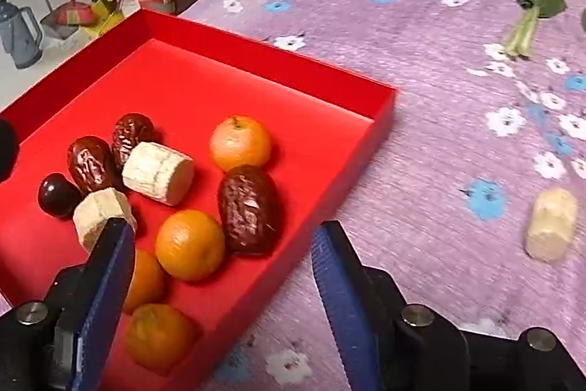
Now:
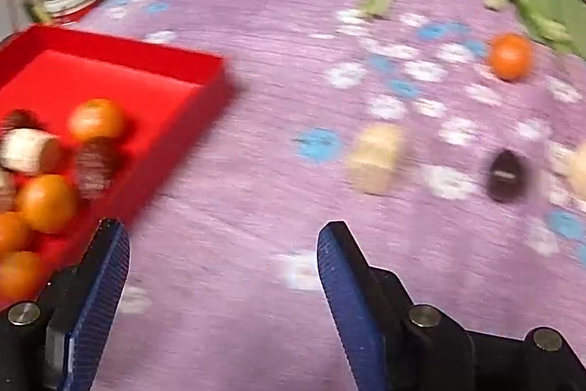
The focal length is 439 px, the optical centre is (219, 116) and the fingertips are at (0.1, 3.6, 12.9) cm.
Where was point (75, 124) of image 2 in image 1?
[216, 145]
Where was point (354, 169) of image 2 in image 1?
[533, 235]
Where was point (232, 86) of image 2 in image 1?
[391, 119]
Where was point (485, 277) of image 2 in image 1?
out of view
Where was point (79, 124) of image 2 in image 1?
[221, 146]
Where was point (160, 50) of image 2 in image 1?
[311, 65]
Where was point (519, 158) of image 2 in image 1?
out of view
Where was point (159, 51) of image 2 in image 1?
[311, 67]
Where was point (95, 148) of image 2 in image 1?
[247, 181]
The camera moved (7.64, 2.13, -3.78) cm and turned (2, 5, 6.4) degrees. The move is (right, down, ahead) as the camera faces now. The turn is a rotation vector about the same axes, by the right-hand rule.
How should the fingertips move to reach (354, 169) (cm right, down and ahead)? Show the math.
In image 1: (533, 235)
Lens distortion: too large to triangulate
Estimated depth ≈ 21.9 cm
Right of the camera ≈ 7.0 cm
Down from the camera ≈ 2.8 cm
From the fingertips = (right, down, depth) - fingertips = (7.0, 2.8, 21.9) - (0.1, 3.6, 12.9) = (6.9, -0.8, 9.0) cm
Would the fingertips close on that exact spot? no
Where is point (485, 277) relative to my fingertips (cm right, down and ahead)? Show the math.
In image 1: out of view, so can't triangulate
Estimated depth ≈ 16.8 cm
Right of the camera ≈ 12.5 cm
Down from the camera ≈ 7.6 cm
From the fingertips = (right, down, depth) - fingertips = (12.5, 7.6, 16.8) - (0.1, 3.6, 12.9) = (12.4, 4.0, 3.9) cm
Would the fingertips close on that exact spot? no
